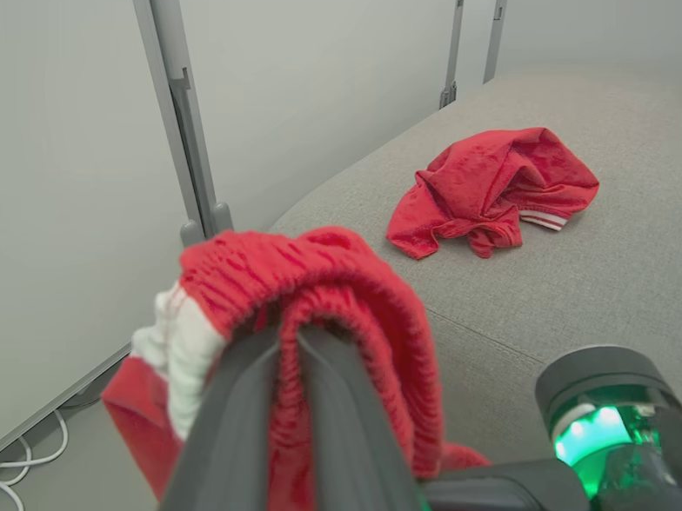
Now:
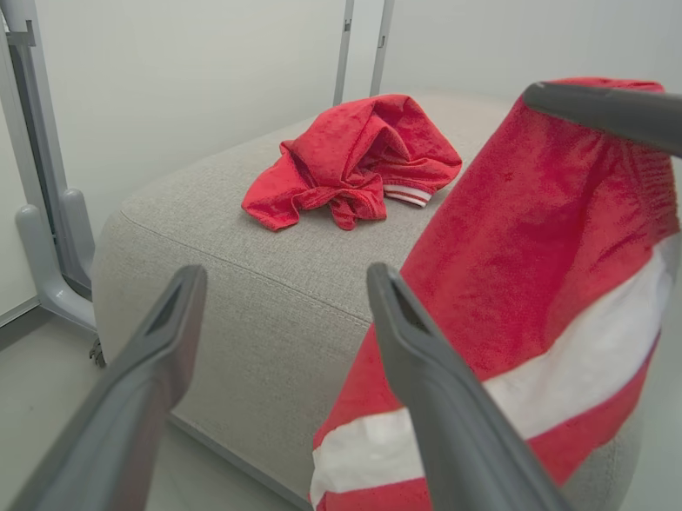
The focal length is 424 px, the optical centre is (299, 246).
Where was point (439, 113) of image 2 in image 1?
[567, 106]
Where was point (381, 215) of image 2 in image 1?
[517, 243]
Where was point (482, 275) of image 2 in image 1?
moved
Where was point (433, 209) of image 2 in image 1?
[569, 235]
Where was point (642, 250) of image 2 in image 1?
moved
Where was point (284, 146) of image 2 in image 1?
[419, 176]
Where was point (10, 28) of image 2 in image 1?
[170, 76]
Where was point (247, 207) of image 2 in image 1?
[391, 238]
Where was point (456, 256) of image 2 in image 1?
moved
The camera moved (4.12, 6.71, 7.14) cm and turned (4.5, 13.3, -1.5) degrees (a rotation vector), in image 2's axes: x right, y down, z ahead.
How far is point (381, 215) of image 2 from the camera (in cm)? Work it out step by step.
In image 1: (517, 243)
Lens distortion: small
Corrected for the turn = (517, 243) rotated by (-4.5, -13.3, 1.5) degrees = (404, 279)
Disparity in y = 279 - 215 = 64 px
Pixels from centre = 279 - 246 = 33 px
Depth = (focal length · move down - pixels from centre · move ahead) / disparity = (424 · 6.71 - 33 · 7.14) / 64 = (2845.04 - 235.62) / 64 = 2609.42 / 64 = 40.8 cm
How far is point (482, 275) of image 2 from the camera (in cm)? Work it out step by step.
In image 1: it moved, so can't triangulate
Estimated depth ≈ 18.7 cm
